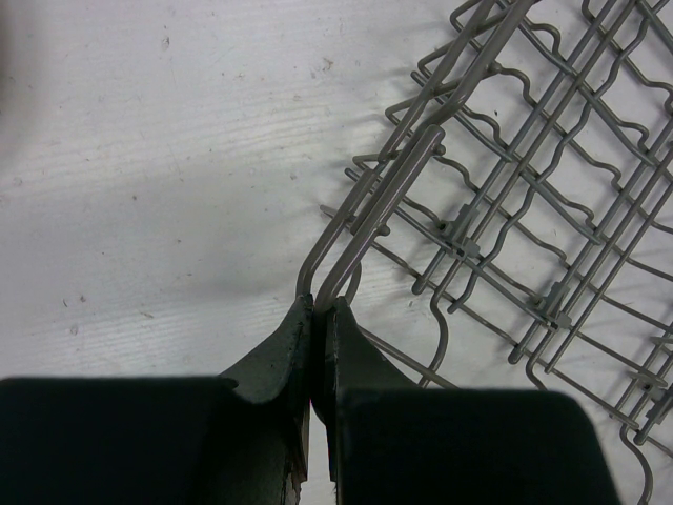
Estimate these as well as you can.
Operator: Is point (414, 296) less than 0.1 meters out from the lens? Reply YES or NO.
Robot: NO
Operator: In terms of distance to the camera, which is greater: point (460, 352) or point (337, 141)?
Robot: Point (460, 352)
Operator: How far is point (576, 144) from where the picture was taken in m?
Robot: 0.237 meters
